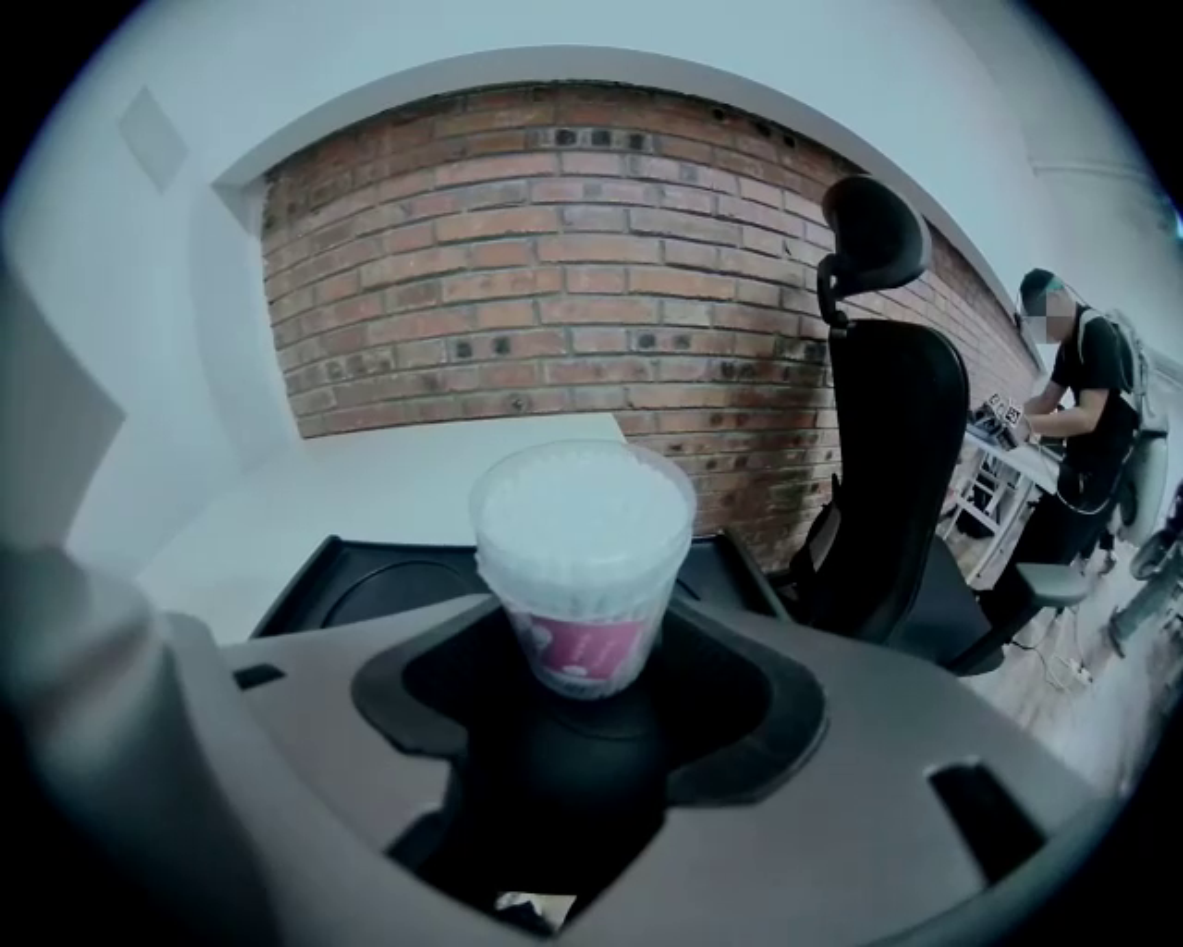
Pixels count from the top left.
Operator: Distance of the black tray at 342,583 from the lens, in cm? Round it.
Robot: Roughly 12 centimetres.
